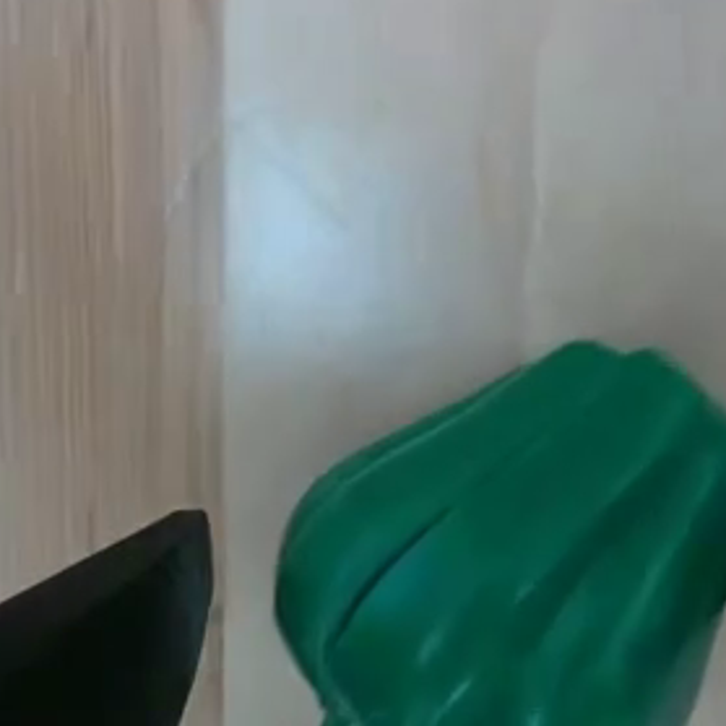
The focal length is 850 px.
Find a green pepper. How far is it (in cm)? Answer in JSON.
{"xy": [521, 586], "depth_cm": 8.7}
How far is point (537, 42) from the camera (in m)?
0.112
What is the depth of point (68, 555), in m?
0.135
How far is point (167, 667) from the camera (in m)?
0.091
